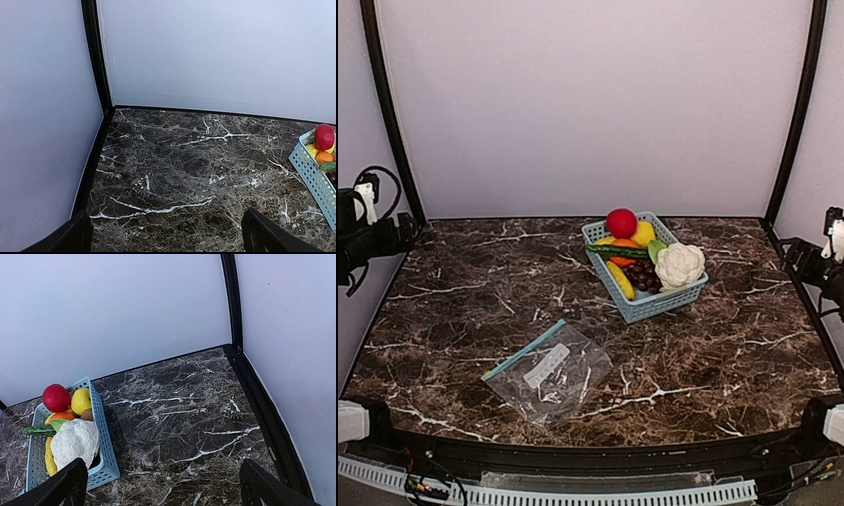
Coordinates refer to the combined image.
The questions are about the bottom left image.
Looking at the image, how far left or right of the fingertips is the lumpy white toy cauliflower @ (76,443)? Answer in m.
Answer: left by 0.142
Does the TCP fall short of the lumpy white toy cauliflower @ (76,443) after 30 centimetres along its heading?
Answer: No.
